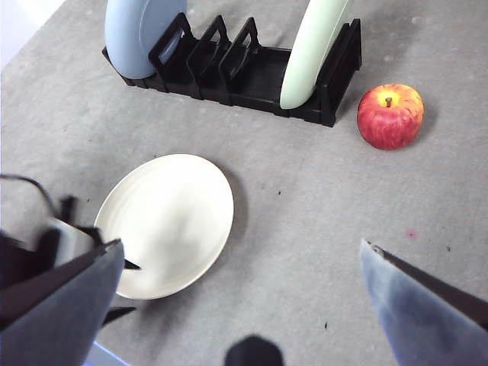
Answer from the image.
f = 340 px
Your fingertips get to the green plate at 313,49 if you move the hand 6 cm right, 7 cm up and 25 cm forward.
Distance from the fingertips to the apple at 390,116: 30 cm.
